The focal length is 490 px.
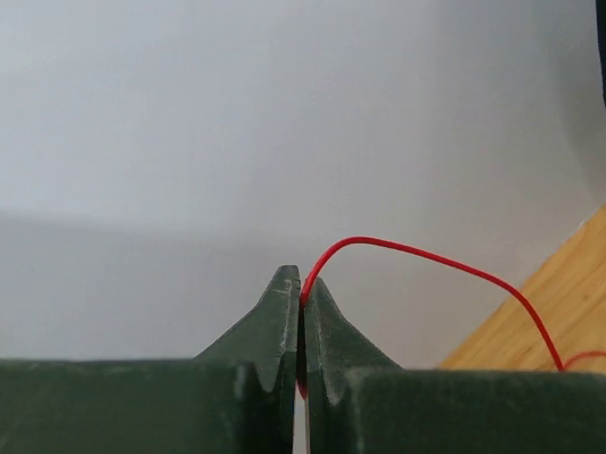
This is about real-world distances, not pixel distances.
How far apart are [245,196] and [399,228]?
0.217 meters

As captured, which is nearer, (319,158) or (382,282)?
(319,158)

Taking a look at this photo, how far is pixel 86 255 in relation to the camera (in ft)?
1.938

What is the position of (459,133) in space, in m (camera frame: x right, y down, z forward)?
(0.206, -0.123, 0.643)

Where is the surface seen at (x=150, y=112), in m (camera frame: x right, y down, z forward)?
(-0.170, -0.129, 0.549)

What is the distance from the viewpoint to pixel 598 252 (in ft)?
2.273

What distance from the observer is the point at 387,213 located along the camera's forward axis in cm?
66.2

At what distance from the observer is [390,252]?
0.685 metres

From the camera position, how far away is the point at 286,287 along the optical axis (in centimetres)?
12.7

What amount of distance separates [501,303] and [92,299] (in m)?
0.590

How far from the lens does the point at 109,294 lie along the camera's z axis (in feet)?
2.020

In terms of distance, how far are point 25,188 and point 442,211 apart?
0.521m

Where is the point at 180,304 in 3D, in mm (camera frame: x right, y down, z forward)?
(-160, 101, 644)

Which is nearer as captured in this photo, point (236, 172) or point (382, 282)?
point (236, 172)

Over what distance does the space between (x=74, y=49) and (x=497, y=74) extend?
50.1 centimetres

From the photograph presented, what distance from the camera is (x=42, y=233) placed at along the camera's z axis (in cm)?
56.9

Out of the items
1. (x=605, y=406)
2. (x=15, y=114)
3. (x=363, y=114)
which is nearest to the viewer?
(x=605, y=406)

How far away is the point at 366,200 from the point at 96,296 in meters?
0.363

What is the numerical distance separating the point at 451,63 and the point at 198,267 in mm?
409

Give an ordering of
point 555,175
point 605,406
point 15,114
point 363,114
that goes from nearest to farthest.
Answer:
1. point 605,406
2. point 15,114
3. point 363,114
4. point 555,175

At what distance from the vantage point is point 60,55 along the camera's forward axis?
50.8cm

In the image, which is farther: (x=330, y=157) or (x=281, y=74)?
(x=330, y=157)

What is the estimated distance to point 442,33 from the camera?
59.0 cm
